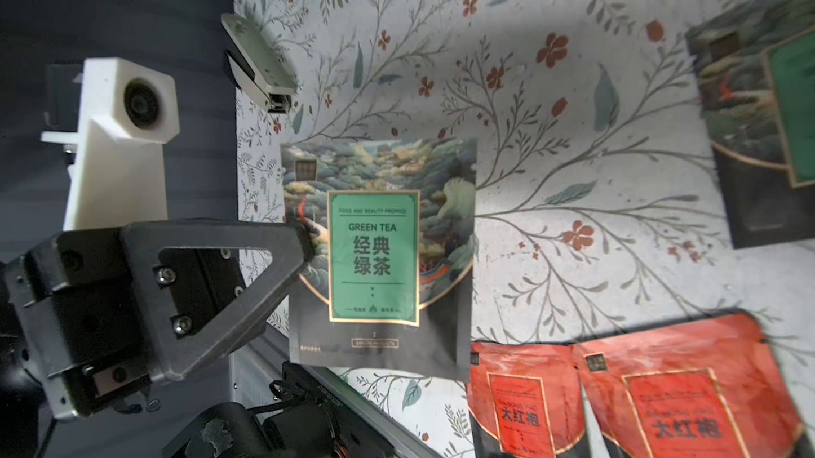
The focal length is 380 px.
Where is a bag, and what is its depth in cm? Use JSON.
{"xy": [382, 198], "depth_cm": 14.5}
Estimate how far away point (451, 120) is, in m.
0.264
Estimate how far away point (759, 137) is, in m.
0.151
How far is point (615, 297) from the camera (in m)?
0.197
